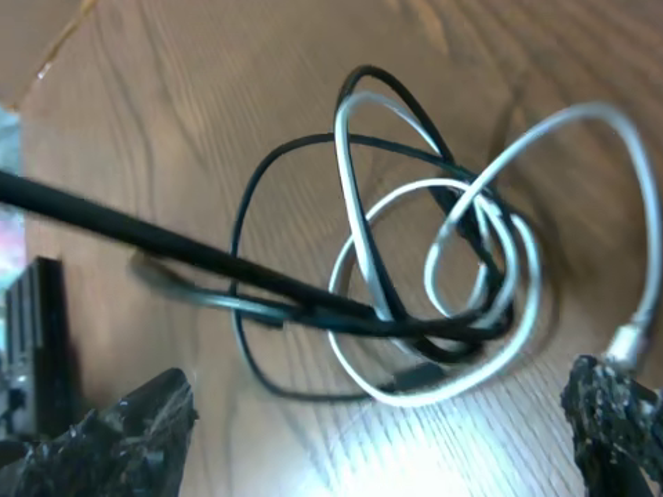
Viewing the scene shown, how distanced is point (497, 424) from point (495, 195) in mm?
103

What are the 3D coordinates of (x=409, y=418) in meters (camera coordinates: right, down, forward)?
(0.037, 0.081, 0.209)

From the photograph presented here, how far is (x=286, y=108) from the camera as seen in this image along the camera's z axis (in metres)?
0.327

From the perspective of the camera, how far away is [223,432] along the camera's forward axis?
277 millimetres

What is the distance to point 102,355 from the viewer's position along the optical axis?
1.239ft

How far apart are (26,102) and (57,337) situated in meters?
0.438

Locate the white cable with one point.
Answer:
[652, 214]

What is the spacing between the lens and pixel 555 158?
20.1 cm

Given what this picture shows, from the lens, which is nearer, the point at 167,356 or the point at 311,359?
the point at 311,359

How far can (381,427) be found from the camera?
0.216 meters

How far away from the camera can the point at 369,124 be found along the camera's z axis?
27.5cm

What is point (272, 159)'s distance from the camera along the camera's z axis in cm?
32.0

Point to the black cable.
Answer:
(138, 228)

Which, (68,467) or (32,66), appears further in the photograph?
(32,66)

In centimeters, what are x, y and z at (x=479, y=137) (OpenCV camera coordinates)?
(7.7, -5.8, 22.7)

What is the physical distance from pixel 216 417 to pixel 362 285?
12.8 centimetres

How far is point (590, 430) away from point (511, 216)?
13.6 cm

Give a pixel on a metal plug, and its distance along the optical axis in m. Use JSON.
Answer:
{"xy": [627, 340], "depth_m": 0.163}

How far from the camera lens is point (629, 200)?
0.582ft

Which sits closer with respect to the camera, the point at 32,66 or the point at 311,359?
the point at 311,359
